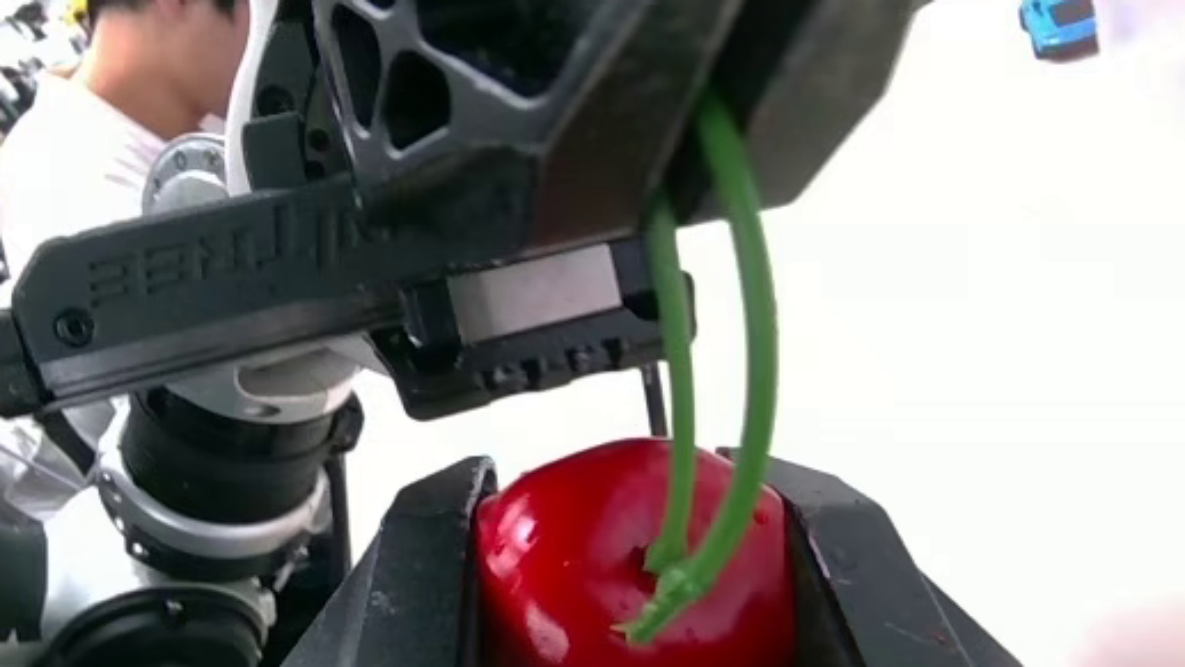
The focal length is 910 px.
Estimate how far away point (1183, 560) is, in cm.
27.1
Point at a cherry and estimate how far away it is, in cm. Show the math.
Location: (631, 603)
Edges: (487, 617), (794, 597)
Size in the image = √((794 - 487)² + (617 - 597)²) = 308 px
Real size ≈ 2.5 cm
Depth = focal length · real size / size in the image = 910 · 2.5 / 308 = 7.4 cm
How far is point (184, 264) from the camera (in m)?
0.100
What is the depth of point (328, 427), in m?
0.254
